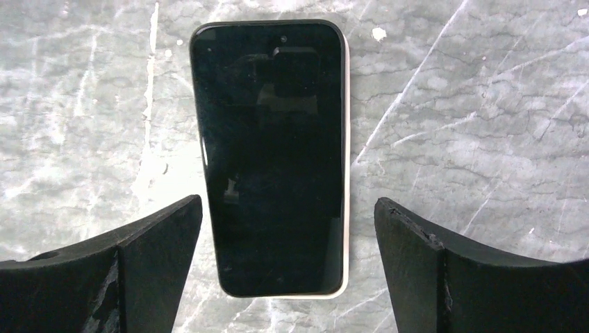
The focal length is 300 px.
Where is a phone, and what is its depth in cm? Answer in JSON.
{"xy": [271, 67], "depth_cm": 13.9}
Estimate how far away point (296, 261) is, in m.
0.165
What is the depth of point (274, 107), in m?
0.143
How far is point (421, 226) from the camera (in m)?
0.102
